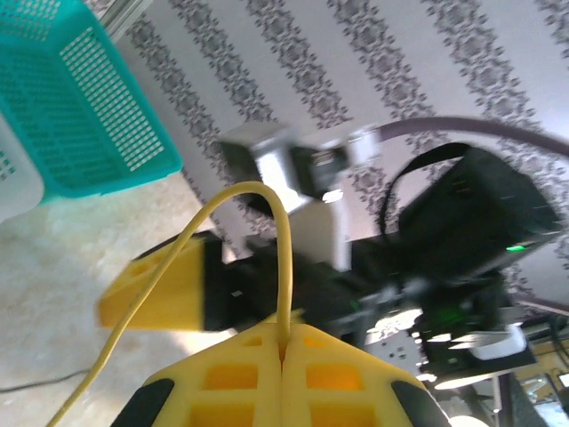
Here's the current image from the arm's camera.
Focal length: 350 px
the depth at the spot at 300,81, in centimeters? Depth: 70.7 centimeters.
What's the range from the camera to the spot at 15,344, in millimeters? I'd estimate 395 millimeters.
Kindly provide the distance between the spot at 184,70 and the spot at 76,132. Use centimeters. I get 29.5 centimeters.
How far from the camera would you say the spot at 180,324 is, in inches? Somewhere near 7.9 inches.
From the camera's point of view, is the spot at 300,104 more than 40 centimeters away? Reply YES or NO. YES
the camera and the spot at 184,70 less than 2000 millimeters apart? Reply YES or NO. YES
